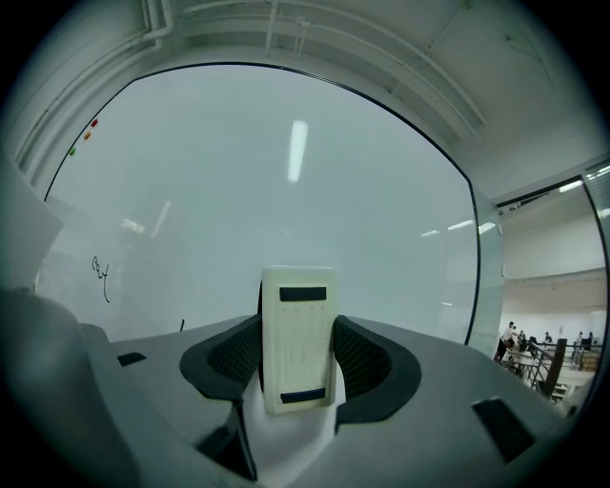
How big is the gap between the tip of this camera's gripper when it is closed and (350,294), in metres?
0.060

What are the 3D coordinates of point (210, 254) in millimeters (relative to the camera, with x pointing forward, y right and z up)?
(116, -84, -9)

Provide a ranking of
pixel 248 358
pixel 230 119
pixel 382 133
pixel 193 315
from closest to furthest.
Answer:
pixel 248 358 < pixel 193 315 < pixel 230 119 < pixel 382 133

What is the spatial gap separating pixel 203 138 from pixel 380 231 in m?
0.239

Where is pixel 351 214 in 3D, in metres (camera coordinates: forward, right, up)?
(0.148, 0.050, 0.031)

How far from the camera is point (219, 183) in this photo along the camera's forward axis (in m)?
0.127

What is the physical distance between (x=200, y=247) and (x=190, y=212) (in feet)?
0.124

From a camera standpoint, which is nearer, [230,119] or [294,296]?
[294,296]

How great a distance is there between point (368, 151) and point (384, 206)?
86mm

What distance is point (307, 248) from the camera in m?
0.132

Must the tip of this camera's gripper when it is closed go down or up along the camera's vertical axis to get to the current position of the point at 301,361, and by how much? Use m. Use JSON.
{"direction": "down", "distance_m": 0.028}

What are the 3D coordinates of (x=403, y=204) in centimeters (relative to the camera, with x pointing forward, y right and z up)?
(16.6, 13.2, 5.2)

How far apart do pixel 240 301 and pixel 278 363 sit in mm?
61

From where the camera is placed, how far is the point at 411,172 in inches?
7.23

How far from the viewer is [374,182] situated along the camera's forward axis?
161 mm

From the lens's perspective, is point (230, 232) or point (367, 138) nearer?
point (230, 232)

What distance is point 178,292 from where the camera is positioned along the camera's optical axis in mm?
104

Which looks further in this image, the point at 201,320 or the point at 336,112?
the point at 336,112

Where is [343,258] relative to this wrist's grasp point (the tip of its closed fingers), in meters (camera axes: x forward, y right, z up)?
(0.031, 0.046, 0.038)

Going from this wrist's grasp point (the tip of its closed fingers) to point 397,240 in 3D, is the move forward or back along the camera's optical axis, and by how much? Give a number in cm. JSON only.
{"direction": "forward", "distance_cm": 4.9}

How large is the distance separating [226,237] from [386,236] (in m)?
0.167

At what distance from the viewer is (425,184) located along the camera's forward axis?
0.613 ft

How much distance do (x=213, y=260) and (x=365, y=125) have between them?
0.283m

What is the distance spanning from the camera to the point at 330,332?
3.57 inches

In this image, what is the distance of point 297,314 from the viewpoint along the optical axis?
0.088 meters

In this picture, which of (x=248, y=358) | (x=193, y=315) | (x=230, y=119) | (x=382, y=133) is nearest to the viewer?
(x=248, y=358)

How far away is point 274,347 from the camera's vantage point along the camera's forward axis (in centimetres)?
8.1
